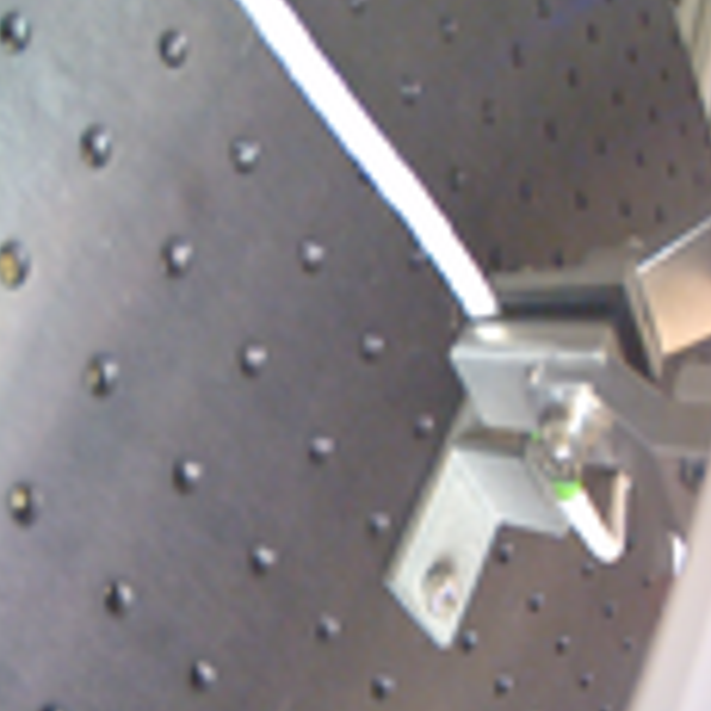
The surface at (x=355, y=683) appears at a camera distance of 16 cm.
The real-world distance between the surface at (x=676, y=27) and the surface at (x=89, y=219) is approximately 30 cm.
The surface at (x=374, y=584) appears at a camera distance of 16 cm.
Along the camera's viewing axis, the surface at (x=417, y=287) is 17 cm out.
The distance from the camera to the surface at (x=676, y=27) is 29 cm.
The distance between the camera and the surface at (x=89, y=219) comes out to 12 cm.
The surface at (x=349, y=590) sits 16 cm from the camera.
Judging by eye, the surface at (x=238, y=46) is 14 cm from the camera.
